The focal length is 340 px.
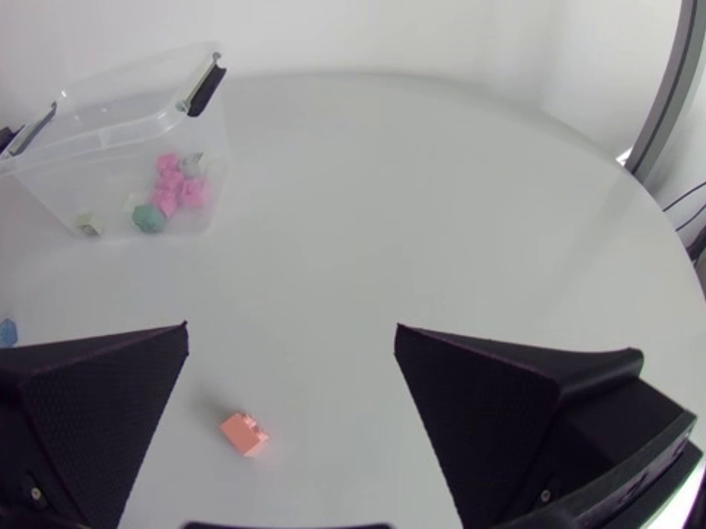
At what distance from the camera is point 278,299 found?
0.325 metres

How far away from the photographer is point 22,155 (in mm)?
206

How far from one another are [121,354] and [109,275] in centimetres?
36.4

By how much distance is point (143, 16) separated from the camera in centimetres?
44.8

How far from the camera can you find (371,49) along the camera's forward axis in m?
0.555

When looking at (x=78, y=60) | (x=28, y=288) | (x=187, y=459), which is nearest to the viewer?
(x=187, y=459)

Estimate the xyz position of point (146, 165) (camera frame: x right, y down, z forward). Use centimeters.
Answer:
(-18.8, -9.2, 25.6)

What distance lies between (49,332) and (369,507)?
413 millimetres

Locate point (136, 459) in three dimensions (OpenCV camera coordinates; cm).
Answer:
(-5.6, 5.5, 6.6)

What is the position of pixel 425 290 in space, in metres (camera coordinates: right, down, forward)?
(0.074, 0.026, 0.333)

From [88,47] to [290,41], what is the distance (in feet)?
1.646

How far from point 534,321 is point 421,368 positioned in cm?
27.1

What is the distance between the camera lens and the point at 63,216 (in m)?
0.319

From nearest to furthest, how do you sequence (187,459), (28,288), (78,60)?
(187,459)
(28,288)
(78,60)

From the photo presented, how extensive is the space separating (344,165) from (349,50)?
0.310 m

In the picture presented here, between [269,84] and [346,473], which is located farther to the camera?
[269,84]

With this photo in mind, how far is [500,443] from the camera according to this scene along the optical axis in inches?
2.49

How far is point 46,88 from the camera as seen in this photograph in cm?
53.2

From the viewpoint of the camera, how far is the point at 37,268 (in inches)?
13.21

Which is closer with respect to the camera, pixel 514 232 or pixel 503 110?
pixel 514 232

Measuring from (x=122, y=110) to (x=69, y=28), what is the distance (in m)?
0.468

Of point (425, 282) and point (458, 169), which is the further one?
point (458, 169)

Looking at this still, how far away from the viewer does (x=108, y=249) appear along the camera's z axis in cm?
35.7
